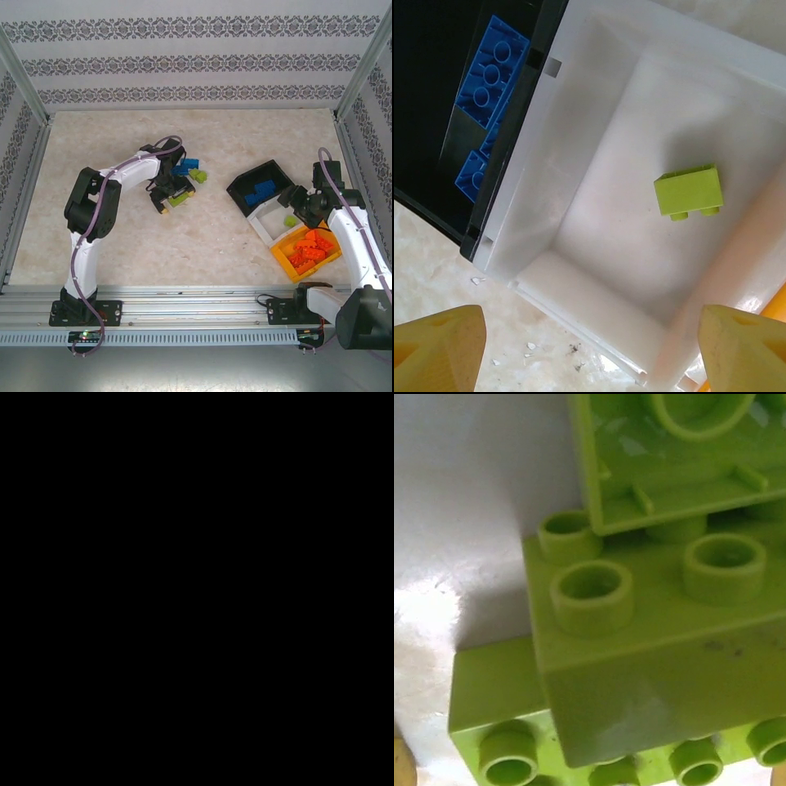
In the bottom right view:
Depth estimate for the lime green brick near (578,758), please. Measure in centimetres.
The camera is 5.1 centimetres from the lime green brick near (578,758).
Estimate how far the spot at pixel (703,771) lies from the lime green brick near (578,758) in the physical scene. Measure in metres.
The distance is about 0.040 metres.
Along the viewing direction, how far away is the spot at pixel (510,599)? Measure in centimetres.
Depth: 7.4 centimetres.
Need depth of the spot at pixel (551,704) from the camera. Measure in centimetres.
Roughly 4.5 centimetres.
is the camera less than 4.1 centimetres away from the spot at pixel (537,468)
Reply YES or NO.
NO
